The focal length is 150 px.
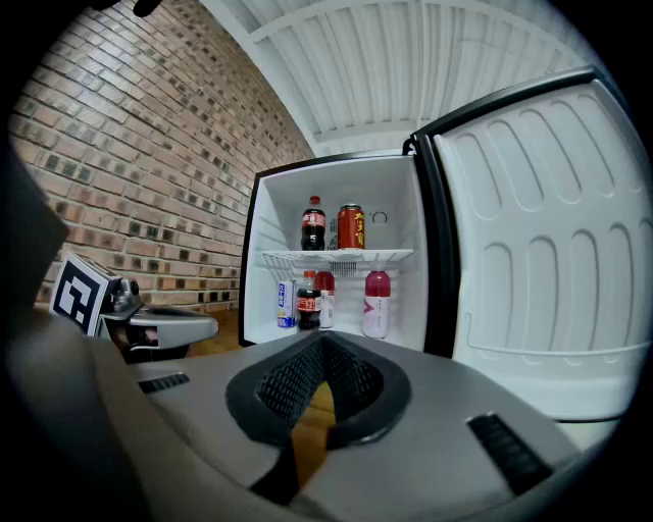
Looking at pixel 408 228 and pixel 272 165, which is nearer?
pixel 408 228

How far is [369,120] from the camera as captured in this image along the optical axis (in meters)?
1.469

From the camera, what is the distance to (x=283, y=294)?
399 millimetres

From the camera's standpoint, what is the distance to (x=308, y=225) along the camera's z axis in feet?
1.238

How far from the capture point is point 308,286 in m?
0.362

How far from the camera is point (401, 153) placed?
27.5 cm

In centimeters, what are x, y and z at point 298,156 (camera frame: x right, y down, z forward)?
(-27.3, -99.2, 132.2)

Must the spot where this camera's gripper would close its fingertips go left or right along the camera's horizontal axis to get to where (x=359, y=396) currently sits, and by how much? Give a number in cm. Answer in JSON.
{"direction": "right", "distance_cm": 2.5}

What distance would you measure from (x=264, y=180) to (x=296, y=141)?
128.2 cm

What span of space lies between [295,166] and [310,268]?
30.8 cm

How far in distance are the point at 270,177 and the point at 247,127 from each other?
30.27 inches

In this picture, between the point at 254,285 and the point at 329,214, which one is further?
the point at 329,214

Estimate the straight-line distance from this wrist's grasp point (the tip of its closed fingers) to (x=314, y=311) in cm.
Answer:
25.1

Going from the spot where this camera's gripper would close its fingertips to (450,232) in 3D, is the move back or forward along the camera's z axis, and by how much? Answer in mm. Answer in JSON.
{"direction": "forward", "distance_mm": 74}

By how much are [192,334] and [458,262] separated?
325 millimetres

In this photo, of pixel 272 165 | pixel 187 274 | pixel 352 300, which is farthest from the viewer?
pixel 272 165

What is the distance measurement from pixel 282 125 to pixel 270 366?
1542 mm

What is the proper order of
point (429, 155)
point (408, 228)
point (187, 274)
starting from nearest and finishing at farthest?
point (429, 155), point (408, 228), point (187, 274)

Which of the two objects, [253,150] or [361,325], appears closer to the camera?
[361,325]

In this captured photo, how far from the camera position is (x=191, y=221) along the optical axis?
52.3 cm

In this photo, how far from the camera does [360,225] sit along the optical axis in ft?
1.145

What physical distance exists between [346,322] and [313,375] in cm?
38.3

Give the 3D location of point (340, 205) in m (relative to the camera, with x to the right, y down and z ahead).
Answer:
(0.045, -0.175, 0.488)

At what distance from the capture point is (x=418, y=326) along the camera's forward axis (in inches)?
9.69

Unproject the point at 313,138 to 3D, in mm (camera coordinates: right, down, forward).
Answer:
(-158, -1480, 1605)

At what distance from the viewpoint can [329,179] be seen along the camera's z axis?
0.369m

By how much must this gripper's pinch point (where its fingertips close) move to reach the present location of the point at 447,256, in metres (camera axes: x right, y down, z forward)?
(0.175, -0.056, 0.076)
